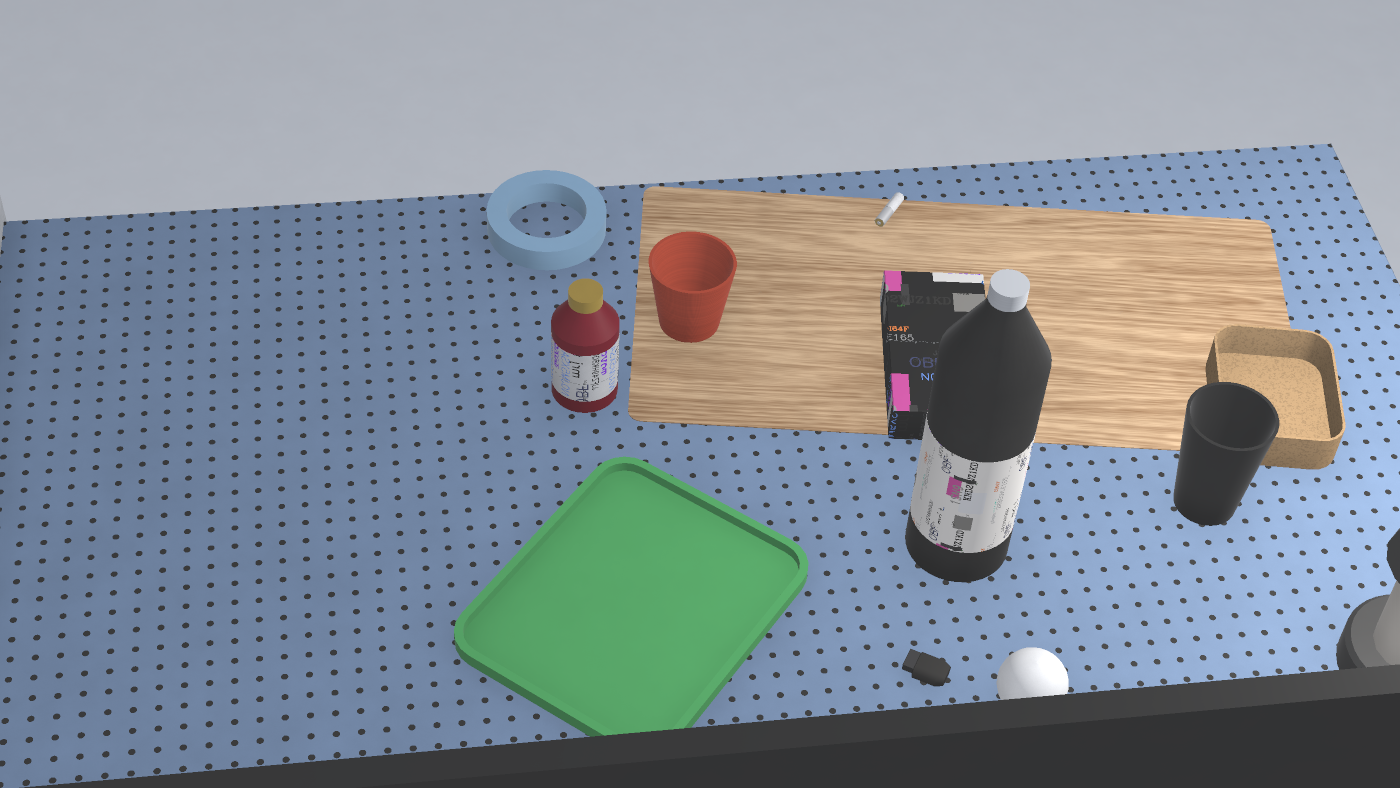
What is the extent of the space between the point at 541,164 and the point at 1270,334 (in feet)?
5.237

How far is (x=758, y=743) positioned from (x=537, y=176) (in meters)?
0.985

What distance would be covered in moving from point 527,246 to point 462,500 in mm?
293

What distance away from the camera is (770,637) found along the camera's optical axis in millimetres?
1846

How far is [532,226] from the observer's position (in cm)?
216.0

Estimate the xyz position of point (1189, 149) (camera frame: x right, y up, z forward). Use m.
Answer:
(0.766, 0.383, 3.525)

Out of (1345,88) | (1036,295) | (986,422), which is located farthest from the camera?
(1345,88)

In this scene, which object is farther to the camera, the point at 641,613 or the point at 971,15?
the point at 971,15

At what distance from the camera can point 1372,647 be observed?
5.983 feet

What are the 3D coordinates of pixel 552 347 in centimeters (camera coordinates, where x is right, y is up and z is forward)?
(-12.9, 4.1, 196.8)

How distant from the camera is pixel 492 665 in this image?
1.798 m

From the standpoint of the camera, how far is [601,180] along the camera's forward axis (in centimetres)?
341.4

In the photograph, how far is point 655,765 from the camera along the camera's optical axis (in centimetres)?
129.1

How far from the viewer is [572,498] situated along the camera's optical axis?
1918 mm

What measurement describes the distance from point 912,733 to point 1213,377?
2.721ft

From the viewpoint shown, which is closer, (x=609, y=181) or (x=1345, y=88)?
(x=609, y=181)

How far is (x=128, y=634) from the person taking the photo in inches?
71.59
